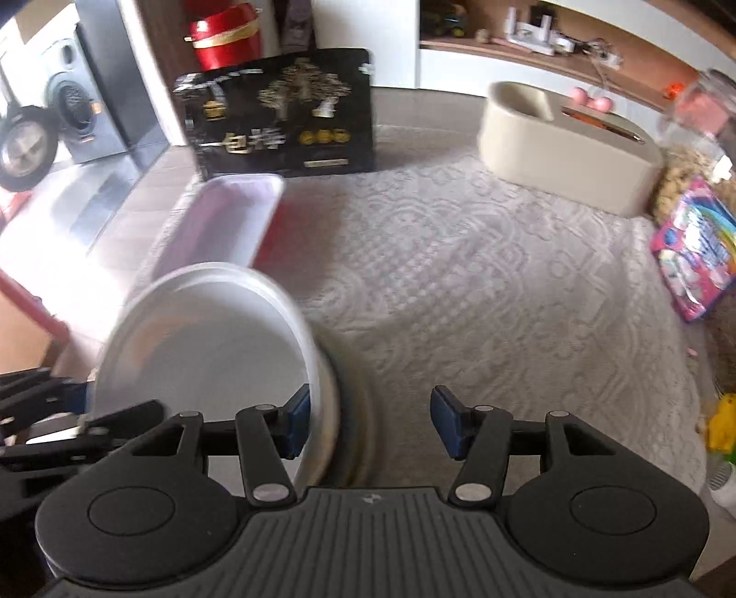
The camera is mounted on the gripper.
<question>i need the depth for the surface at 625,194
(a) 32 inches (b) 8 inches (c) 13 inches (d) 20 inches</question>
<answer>c</answer>
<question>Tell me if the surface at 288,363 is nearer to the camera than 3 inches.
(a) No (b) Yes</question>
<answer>a</answer>
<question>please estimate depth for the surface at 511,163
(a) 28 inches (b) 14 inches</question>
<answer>b</answer>
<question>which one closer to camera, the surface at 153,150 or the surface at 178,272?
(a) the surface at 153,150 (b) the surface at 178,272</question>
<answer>b</answer>
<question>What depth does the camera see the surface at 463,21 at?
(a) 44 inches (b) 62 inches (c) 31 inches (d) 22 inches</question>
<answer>a</answer>
